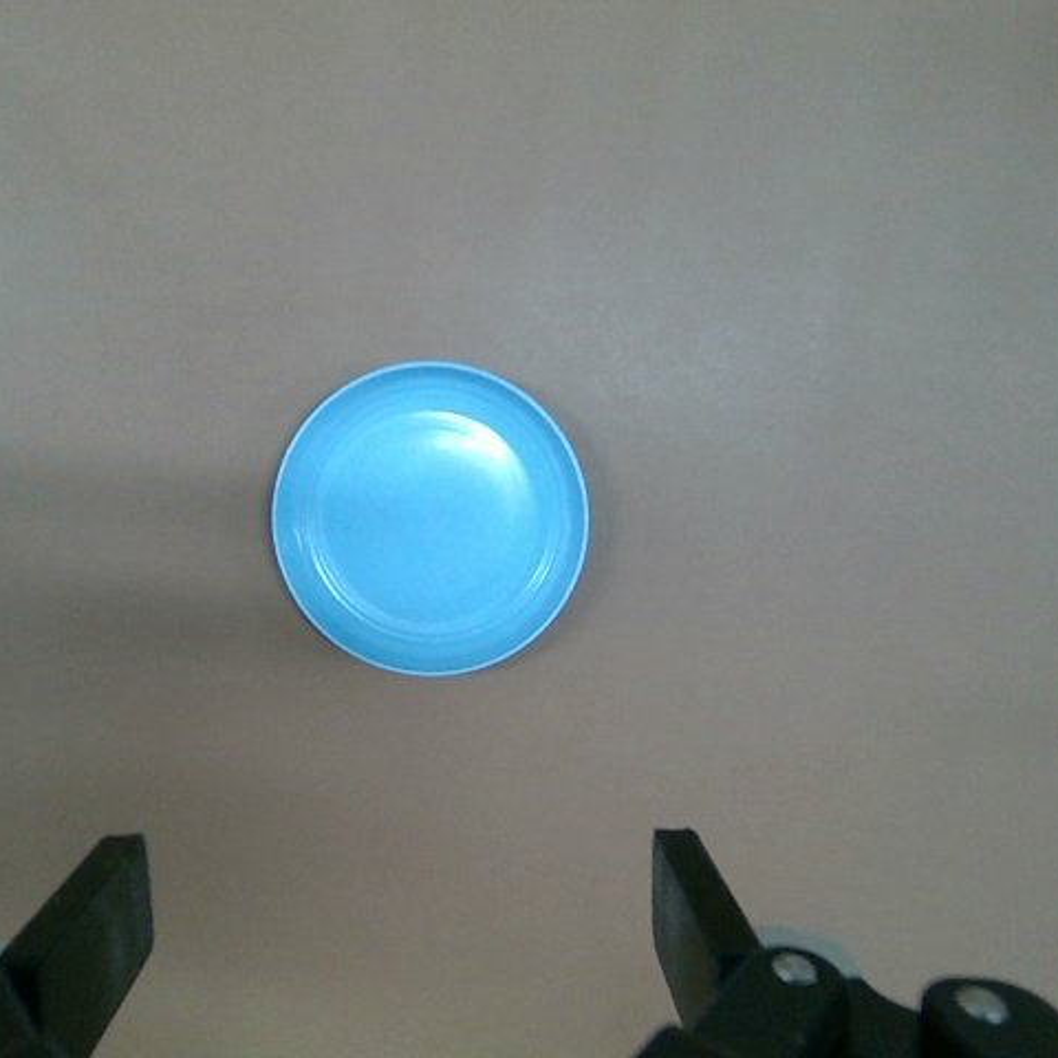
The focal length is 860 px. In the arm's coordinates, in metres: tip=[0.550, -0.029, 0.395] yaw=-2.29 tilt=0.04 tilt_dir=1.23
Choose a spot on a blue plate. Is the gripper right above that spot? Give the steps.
Blue plate: at (430, 519)
Going straight down, the gripper lands at: (460, 545)
Gap right in the image ~ -0.019 m
Gap up in the image ~ 0.017 m
Image right, in the arm's axes = (cos(yaw), sin(yaw)) = (cos(-2.29), sin(-2.29)) = (-0.659, -0.752)
Image up, in the arm's axes = (-sin(yaw), cos(yaw)) = (0.752, -0.659)
Move = gap right * image right + gap up * image up = -0.019 * (-0.659, -0.752) + 0.017 * (0.752, -0.659) = (0.025, 0.003) m
Goal = tip + move = (0.550, -0.029) + (0.025, 0.003) = (0.575, -0.026) m
Length of the move = sqrt(0.025**2 + 0.003**2) = 0.025 m
Lined up (within 0.02 m)? 0.025 >= 0.02, so no
